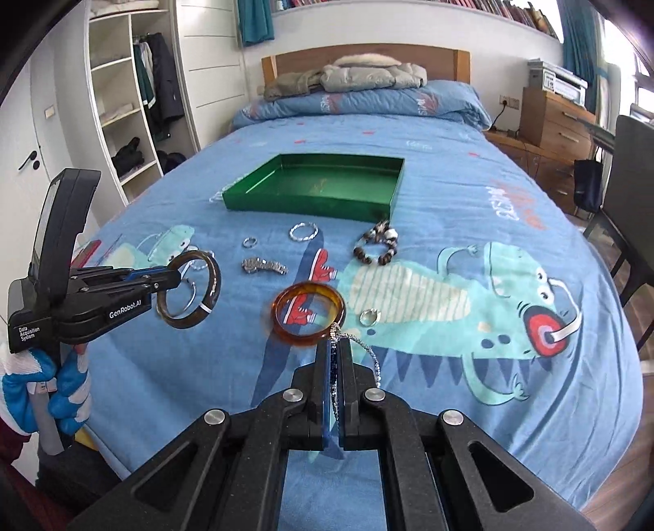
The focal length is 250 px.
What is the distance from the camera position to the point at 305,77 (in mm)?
1166

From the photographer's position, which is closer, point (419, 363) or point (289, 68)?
point (419, 363)

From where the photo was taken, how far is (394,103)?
1118mm

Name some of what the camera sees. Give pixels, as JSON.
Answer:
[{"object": "chain", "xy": [374, 357]}]

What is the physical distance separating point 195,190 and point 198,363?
20.08 inches

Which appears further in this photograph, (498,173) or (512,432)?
(498,173)

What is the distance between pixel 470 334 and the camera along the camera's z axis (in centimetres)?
21.9

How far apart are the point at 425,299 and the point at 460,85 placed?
1655 mm

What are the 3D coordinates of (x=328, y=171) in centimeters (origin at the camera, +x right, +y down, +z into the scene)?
(-0.9, -23.2, 51.3)

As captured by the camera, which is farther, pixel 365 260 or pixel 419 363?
pixel 365 260

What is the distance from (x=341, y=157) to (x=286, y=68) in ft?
5.583

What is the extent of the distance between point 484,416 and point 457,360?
0.061m

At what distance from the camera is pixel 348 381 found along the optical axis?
87mm

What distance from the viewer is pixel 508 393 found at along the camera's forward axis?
0.168 m

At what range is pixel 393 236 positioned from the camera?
1.058ft

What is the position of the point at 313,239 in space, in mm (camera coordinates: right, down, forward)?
(-26, -53, 339)

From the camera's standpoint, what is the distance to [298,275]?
0.300 metres

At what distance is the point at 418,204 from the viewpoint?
15.43 inches
